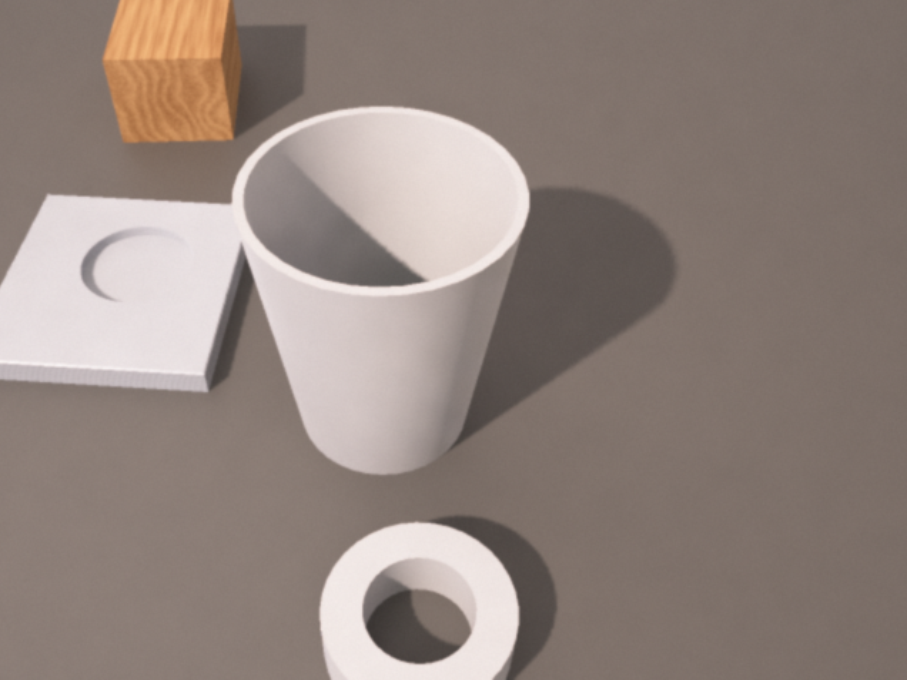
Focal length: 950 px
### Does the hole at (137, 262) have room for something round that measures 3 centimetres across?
Yes.

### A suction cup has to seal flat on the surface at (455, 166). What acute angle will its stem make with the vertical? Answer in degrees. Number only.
82

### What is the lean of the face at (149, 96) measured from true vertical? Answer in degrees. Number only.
0

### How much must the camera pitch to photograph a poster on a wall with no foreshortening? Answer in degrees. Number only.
47

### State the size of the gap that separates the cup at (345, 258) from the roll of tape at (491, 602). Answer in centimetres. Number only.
3

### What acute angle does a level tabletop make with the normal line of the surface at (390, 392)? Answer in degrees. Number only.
7

